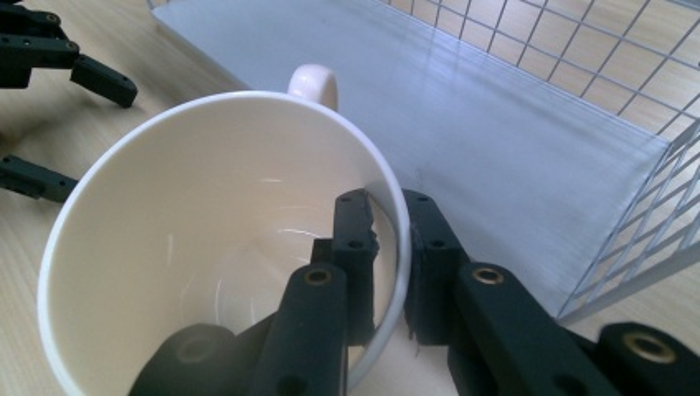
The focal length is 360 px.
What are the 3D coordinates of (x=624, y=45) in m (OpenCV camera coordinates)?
(0.241, -0.133, 0.311)

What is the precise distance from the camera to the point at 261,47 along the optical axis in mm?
292

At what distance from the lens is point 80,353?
8.3 cm

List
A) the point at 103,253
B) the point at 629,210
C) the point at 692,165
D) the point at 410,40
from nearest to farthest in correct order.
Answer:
the point at 103,253 → the point at 629,210 → the point at 692,165 → the point at 410,40

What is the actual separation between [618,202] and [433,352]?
13.8 cm

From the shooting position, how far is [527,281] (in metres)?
0.18

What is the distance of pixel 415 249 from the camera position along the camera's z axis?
81 millimetres

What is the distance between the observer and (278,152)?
0.14 m

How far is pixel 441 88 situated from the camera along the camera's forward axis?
26.0 centimetres

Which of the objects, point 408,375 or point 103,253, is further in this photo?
point 408,375

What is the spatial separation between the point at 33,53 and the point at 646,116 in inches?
16.57

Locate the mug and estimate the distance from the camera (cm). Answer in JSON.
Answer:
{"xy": [205, 248], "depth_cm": 16.9}

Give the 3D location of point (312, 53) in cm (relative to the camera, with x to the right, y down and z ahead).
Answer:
(-2.9, -11.5, 28.5)

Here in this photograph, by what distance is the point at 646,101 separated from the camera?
27.0 cm

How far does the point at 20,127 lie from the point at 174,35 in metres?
0.14

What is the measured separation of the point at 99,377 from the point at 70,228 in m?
0.04

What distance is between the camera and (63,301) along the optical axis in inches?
3.39

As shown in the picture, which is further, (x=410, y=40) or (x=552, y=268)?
(x=410, y=40)
